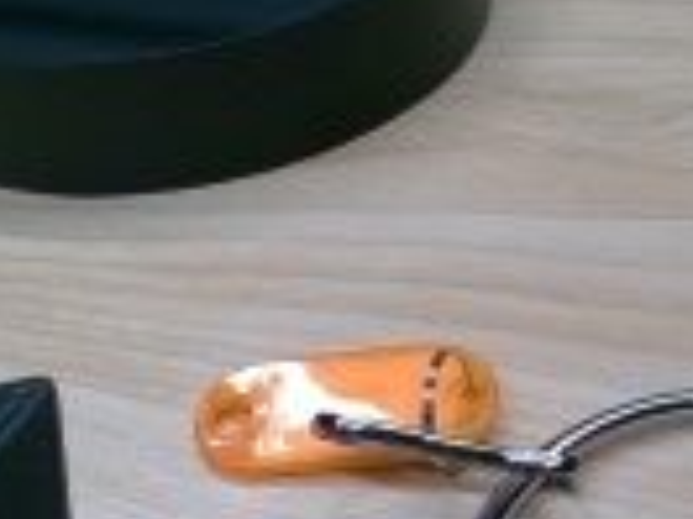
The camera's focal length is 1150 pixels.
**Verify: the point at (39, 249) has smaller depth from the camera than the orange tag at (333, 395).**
No.

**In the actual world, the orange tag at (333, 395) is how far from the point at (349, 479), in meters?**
0.014

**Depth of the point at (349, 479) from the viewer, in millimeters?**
171

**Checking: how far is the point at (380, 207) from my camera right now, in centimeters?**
22.5

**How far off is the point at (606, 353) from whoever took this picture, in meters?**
0.186

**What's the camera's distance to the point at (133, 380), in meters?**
0.196

